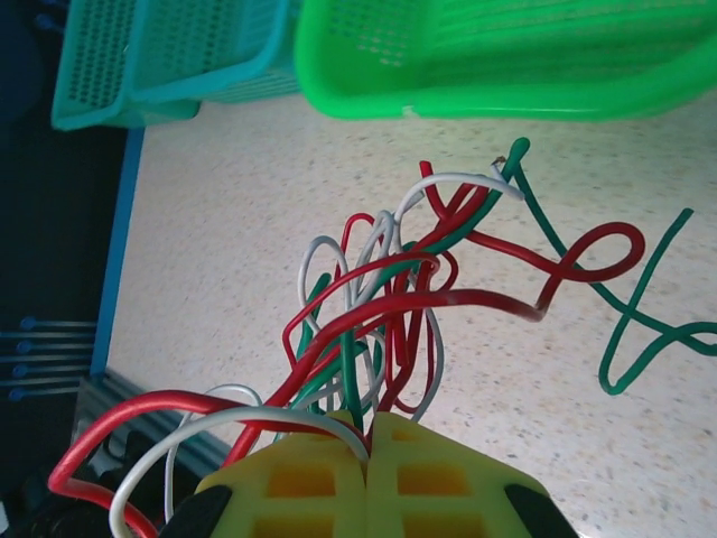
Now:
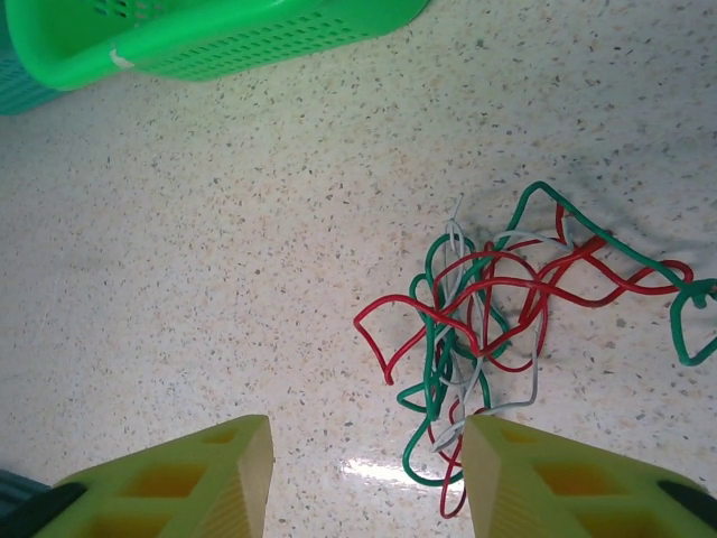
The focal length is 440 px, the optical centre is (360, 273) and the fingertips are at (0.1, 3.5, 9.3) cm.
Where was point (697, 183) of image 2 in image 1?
out of view
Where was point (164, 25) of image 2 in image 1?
[465, 94]
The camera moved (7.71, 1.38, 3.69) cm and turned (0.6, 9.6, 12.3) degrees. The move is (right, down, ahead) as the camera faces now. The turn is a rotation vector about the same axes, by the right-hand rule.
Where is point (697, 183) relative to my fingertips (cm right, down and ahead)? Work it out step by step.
In image 1: out of view, so can't triangulate
Depth by eye ≈ 16.8 cm
Right of the camera ≈ 13.1 cm
Down from the camera ≈ -3.5 cm
From the fingertips = (right, down, depth) - fingertips = (13.1, -3.5, 16.8) - (0.1, 3.5, 9.3) = (13.0, -7.0, 7.5) cm
Would the fingertips close on that exact spot? no
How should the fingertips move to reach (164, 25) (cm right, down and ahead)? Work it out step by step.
In image 1: (465, 94)
Lens distortion: small
Corrected for the turn = (465, 94) rotated by (-0.6, -9.6, -12.3) degrees = (351, 92)
Parallax in x = 351 - 164 = 187 px
Pixels from centre = 351 - 360 = -9 px
Depth = (focal length * move right - pixels from centre * move ahead) / parallax = (440 * 7.71 - (-9) * 3.69) / 187 = (3392.4 - (-33.21)) / 187 = 3425.61 / 187 = 18.3 cm
Right of the camera ≈ -8.3 cm
Down from the camera ≈ -10.5 cm
From the fingertips = (right, down, depth) - fingertips = (-8.3, -10.5, 18.3) - (0.1, 3.5, 9.3) = (-8.4, -14.0, 9.0) cm
Would the fingertips close on that exact spot? no
